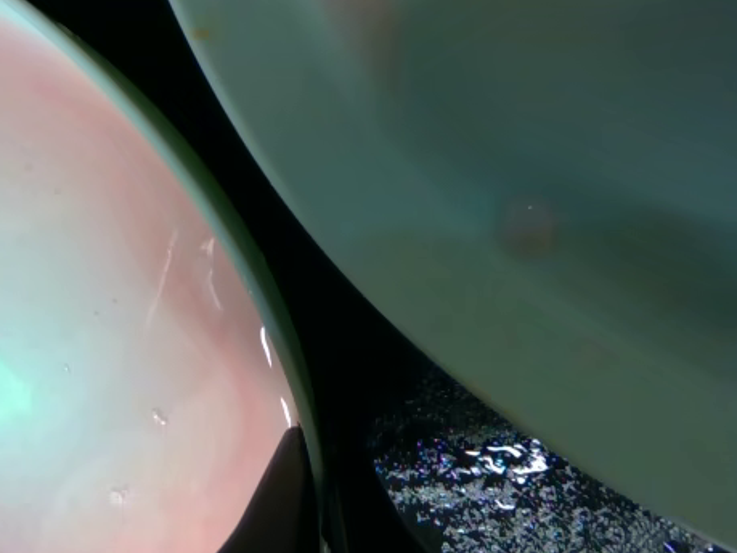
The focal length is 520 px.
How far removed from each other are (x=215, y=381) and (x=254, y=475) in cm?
2.1

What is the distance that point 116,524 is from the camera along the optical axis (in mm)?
120

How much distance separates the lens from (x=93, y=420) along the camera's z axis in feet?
0.38

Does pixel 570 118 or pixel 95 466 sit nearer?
pixel 570 118

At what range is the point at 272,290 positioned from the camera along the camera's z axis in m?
0.09

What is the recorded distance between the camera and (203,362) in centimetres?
10.3

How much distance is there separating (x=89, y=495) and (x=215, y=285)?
71 mm

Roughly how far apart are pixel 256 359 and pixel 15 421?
0.07 metres

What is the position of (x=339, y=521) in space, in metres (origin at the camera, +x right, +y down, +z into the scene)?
(-0.004, 0.031, 0.066)

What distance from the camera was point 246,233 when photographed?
0.09m

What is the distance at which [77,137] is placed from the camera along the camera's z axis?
9.3cm

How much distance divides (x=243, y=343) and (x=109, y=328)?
3.1cm

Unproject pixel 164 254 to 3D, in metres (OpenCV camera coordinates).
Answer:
(-0.040, -0.004, 0.097)

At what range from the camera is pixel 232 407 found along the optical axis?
0.10m

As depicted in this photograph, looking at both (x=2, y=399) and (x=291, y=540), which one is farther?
(x=2, y=399)

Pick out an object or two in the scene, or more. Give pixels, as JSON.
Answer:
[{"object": "mint plate", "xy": [569, 198]}]

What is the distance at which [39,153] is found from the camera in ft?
0.31
